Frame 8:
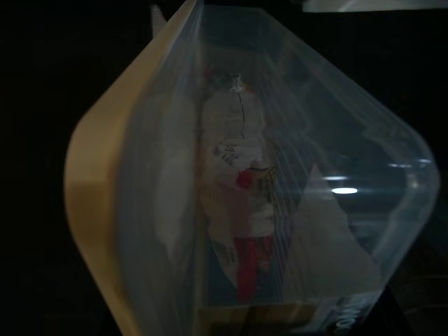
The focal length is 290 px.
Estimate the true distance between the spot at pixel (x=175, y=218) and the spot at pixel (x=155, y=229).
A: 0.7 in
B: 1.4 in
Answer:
A
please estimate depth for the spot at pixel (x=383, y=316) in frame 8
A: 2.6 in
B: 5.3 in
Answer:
A
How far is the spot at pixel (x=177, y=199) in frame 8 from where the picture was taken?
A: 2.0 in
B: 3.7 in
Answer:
B
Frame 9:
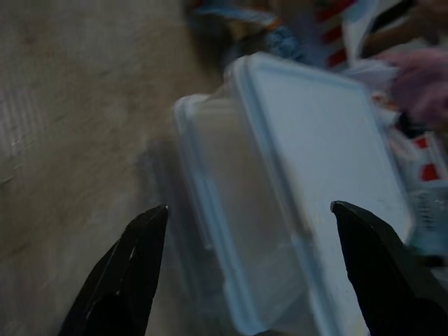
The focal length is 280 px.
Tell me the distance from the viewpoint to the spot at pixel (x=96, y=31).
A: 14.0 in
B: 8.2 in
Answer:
B
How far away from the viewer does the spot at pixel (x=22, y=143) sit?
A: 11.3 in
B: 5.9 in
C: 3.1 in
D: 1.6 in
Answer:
B
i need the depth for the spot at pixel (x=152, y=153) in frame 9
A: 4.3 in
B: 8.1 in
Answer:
B
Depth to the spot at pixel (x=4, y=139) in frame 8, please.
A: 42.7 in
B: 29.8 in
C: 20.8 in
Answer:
C
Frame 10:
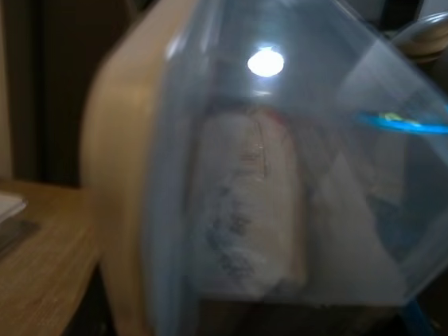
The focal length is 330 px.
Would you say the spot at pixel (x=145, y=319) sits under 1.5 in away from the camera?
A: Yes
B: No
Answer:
B
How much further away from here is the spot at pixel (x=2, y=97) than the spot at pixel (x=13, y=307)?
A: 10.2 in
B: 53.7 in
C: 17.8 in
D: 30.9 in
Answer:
C
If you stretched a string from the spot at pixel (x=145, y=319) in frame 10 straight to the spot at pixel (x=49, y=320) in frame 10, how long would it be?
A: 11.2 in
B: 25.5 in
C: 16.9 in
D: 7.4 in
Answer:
A
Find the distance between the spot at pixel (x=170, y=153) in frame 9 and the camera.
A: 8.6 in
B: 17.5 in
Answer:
A
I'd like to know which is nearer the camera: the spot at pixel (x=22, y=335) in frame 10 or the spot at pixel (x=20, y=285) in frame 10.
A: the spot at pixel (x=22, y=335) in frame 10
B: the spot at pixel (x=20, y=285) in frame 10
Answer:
A
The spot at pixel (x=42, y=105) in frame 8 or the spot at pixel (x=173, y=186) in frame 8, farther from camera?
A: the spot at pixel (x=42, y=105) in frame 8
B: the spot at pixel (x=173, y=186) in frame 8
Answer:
A
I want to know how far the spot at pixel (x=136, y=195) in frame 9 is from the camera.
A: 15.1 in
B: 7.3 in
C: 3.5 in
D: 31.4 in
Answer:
B
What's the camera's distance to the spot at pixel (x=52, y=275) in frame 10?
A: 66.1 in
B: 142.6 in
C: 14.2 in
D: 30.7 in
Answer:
C
